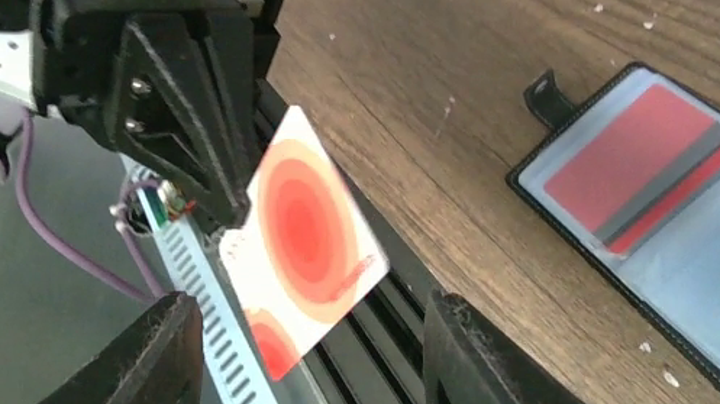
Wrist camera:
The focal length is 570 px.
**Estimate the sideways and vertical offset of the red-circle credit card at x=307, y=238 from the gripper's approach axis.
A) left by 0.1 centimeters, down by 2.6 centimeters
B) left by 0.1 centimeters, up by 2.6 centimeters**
A

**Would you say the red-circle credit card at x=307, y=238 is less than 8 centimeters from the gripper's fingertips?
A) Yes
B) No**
A

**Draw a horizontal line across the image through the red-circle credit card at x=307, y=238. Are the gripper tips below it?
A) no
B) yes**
B

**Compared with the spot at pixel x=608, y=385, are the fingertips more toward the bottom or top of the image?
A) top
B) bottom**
A

